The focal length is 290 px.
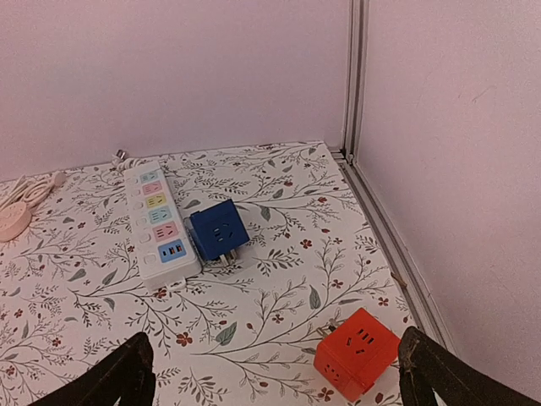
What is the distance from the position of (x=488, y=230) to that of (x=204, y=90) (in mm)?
546

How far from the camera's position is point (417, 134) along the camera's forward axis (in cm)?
38.0

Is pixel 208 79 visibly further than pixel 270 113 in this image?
No

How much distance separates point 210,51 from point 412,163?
1.391 feet

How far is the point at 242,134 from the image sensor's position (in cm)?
62.6

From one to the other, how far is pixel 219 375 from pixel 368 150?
500 millimetres

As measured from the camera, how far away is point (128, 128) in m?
0.584

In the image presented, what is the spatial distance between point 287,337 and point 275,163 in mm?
362

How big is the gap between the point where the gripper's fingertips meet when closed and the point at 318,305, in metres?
0.244

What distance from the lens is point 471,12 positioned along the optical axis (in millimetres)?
212

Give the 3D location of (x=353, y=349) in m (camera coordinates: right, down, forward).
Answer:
(0.071, 0.127, 0.219)

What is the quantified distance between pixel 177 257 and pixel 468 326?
376 mm

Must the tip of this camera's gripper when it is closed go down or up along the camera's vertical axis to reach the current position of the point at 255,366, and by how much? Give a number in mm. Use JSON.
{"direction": "down", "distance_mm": 117}

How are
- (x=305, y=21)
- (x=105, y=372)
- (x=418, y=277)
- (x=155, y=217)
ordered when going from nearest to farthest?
(x=105, y=372) → (x=418, y=277) → (x=155, y=217) → (x=305, y=21)

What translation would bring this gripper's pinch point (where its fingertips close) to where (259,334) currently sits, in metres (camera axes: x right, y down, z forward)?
(-0.014, 0.093, 0.201)

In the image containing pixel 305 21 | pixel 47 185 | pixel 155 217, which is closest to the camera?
pixel 155 217

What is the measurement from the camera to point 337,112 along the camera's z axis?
612mm

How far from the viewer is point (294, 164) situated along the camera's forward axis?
57.3cm

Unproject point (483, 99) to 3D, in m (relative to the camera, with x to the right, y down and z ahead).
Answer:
(0.222, -0.107, 0.233)

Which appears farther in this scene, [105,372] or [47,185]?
[47,185]

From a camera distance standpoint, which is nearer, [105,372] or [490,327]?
[105,372]

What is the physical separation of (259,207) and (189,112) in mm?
278

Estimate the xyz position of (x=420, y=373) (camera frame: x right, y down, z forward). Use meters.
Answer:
(0.049, 0.057, 0.075)

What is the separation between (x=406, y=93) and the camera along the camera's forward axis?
39.3cm

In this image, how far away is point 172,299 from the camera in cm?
33.2

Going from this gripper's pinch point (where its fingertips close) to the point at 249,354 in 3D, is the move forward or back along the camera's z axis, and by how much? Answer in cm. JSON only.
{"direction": "forward", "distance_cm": 18.1}

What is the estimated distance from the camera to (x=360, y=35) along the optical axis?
19.26 inches
